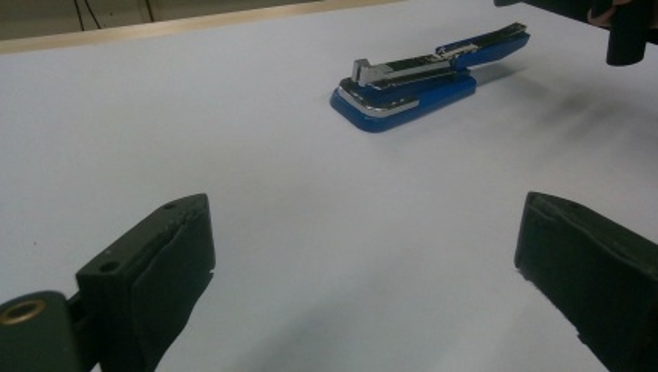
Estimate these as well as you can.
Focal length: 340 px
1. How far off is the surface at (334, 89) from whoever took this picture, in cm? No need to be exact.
Estimated at 29 cm.
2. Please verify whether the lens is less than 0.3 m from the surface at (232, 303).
yes
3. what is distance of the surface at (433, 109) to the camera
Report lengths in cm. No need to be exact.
Close to 27 cm.
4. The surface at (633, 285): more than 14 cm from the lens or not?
no
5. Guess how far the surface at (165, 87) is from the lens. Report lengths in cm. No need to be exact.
The surface at (165, 87) sits about 27 cm away.
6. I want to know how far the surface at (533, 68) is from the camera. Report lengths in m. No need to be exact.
0.36 m from the camera.
